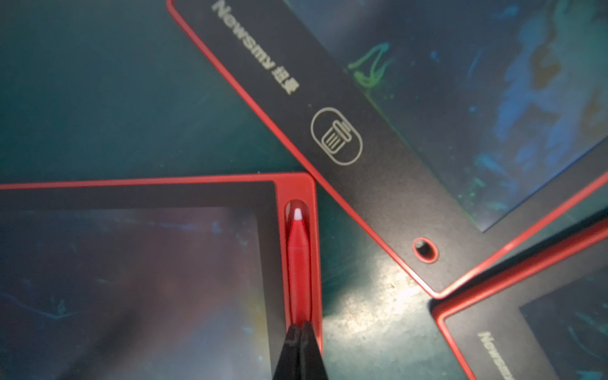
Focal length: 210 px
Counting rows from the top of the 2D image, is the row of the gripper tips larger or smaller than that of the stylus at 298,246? Larger
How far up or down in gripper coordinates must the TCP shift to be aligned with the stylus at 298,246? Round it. 4cm up
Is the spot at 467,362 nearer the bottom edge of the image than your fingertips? Yes
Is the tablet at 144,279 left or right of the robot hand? Left
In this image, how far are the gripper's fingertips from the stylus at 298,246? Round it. 4cm
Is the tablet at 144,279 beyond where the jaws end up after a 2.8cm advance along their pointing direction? No
